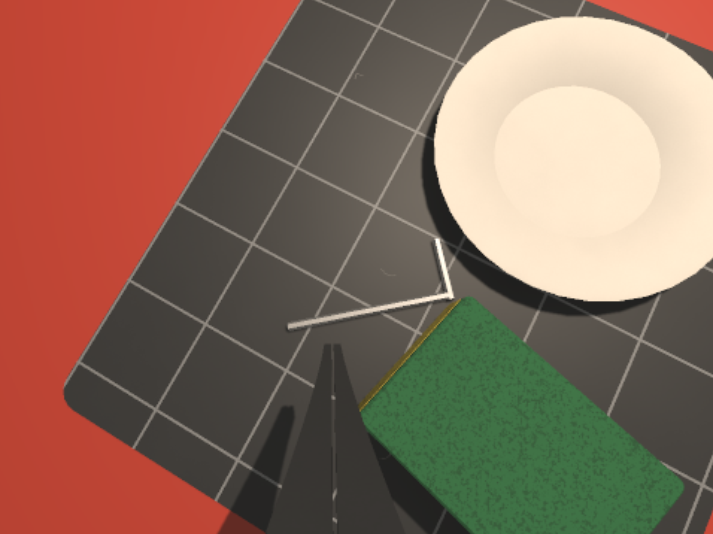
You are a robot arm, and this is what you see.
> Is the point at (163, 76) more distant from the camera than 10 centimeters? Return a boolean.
True
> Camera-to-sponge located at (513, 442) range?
18.8 centimeters.
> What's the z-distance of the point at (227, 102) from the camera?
24.4 centimeters.
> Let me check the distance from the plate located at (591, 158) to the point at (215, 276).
19.3 centimeters.
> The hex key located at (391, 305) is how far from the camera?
22.4 centimeters.
